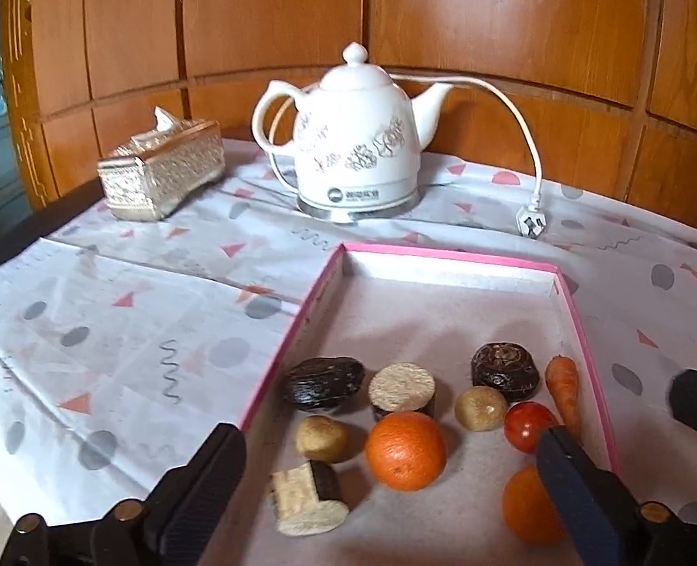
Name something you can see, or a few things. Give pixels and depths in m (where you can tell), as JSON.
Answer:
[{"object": "tray", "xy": [460, 251]}, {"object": "oranges", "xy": [405, 449], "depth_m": 0.164}]

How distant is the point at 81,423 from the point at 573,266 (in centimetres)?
43.8

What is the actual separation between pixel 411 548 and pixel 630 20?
23.31 inches

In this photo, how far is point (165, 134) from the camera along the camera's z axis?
0.500 meters

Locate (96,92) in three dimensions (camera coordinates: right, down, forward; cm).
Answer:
(-65.2, -49.1, 77.8)

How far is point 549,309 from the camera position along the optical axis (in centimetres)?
29.4

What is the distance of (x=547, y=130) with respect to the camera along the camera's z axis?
462 mm

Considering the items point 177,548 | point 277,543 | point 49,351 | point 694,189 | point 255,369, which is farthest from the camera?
point 694,189

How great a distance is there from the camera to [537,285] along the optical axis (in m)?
0.296

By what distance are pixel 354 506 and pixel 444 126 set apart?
0.500m

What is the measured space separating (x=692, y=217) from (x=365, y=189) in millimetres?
470

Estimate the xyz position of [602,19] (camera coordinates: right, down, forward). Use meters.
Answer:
(0.307, -0.348, 0.345)

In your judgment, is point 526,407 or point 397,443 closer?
point 397,443

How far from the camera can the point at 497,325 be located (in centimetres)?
28.4

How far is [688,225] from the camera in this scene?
0.415 m

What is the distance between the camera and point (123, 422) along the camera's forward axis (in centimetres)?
22.3

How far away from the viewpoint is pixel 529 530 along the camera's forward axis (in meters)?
0.132

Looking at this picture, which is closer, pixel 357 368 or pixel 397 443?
pixel 397 443
